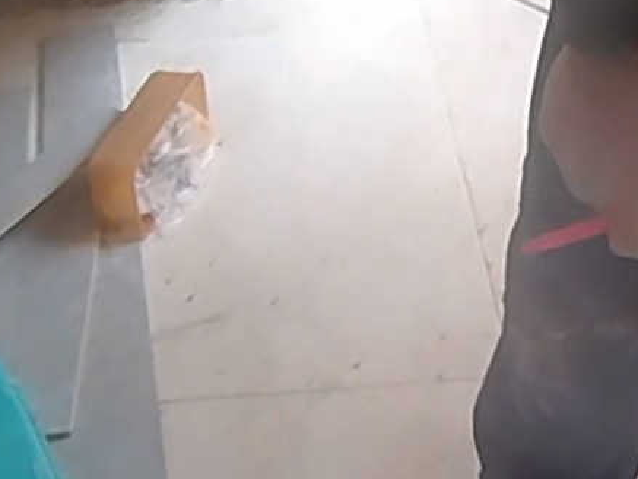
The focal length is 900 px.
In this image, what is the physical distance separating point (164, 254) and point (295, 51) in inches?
21.73

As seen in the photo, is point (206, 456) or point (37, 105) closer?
point (206, 456)

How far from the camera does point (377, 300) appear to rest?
1.118 meters

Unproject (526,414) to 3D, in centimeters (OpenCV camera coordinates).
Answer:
(17.0, 14.3, 72.6)

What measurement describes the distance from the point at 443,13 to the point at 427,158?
0.411m

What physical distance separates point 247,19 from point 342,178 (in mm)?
530

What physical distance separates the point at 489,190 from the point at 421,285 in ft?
0.609

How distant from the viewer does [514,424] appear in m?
0.734

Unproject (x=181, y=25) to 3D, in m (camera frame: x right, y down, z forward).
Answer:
(-0.251, -0.391, 1.684)

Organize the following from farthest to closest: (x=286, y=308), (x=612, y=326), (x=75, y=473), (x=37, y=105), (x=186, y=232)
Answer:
(x=37, y=105), (x=186, y=232), (x=286, y=308), (x=75, y=473), (x=612, y=326)

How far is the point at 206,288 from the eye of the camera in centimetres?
114.8

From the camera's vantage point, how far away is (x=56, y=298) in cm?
114.9

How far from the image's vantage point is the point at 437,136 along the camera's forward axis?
4.465 ft

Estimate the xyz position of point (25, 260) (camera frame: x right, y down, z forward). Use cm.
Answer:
(-37.8, 2.8, 117.4)

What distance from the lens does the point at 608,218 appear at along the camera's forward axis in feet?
1.625

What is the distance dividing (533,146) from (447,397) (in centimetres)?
45.5

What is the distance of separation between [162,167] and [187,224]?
8.4 centimetres

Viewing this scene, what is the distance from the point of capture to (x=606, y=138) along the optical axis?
475 mm

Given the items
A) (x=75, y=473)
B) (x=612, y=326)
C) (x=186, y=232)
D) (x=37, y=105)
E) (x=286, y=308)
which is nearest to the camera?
(x=612, y=326)

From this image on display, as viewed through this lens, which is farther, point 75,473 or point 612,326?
point 75,473

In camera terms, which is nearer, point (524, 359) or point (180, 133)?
point (524, 359)

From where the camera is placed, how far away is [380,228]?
47.84 inches

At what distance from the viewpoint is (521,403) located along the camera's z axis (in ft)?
2.387
